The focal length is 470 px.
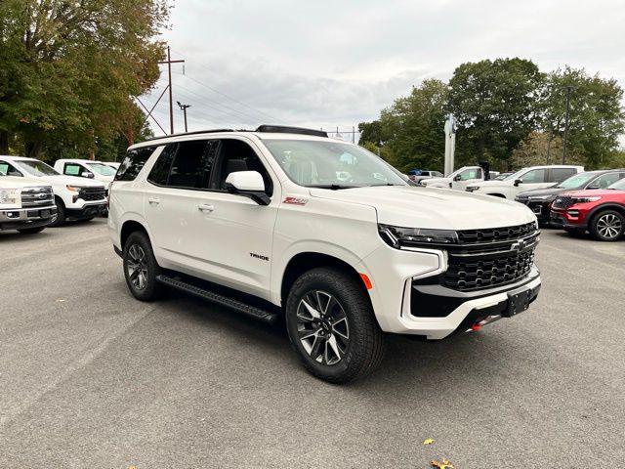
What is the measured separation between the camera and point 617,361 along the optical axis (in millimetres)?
3926

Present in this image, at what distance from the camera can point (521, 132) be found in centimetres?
5350

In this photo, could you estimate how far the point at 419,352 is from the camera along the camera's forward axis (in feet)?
13.4

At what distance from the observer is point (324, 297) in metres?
3.43

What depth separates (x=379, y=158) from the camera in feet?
16.5

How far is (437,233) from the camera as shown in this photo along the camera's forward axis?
9.63ft

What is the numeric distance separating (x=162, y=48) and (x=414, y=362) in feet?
98.7

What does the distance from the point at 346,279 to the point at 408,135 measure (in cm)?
6590

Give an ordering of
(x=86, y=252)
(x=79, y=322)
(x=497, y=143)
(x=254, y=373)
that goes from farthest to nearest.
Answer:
1. (x=497, y=143)
2. (x=86, y=252)
3. (x=79, y=322)
4. (x=254, y=373)

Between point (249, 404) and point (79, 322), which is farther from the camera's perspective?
point (79, 322)

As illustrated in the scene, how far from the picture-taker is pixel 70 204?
12.7 metres

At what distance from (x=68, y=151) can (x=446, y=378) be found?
45587mm

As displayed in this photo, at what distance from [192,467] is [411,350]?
2.24m

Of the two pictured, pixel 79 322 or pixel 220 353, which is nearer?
pixel 220 353

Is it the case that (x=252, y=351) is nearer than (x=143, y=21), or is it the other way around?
(x=252, y=351)

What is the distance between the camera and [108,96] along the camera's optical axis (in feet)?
72.9

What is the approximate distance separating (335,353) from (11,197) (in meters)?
9.47

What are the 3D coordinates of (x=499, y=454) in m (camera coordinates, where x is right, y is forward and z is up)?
(1.06, 2.63, -1.24)

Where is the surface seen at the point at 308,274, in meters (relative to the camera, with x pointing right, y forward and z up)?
(-0.03, 3.50, -0.30)

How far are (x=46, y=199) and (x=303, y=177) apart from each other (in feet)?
29.6

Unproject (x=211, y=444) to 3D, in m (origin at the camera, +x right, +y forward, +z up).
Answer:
(-0.59, 2.72, -1.22)

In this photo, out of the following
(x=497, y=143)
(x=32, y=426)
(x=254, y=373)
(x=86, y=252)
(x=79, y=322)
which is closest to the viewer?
(x=32, y=426)

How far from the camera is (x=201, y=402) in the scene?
3.20 meters
